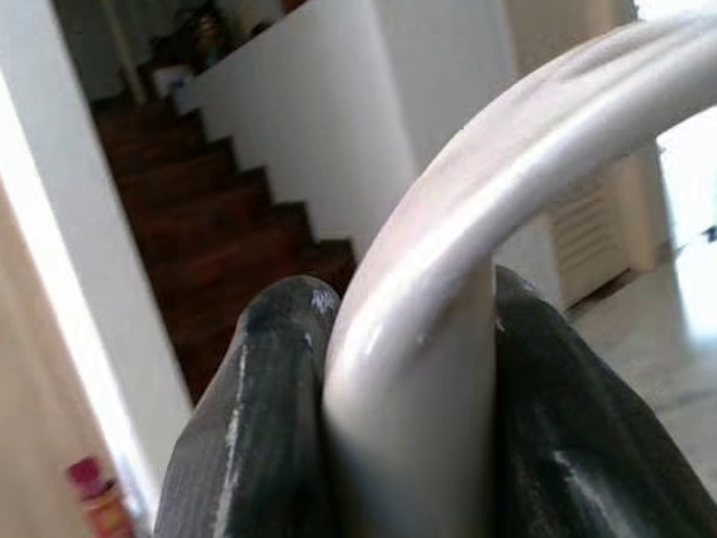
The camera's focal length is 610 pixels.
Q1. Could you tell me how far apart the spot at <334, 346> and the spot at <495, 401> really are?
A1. I'd say 18 millimetres.

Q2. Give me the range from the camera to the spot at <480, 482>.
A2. 63 millimetres, roughly.

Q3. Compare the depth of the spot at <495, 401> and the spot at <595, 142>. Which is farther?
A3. the spot at <595, 142>

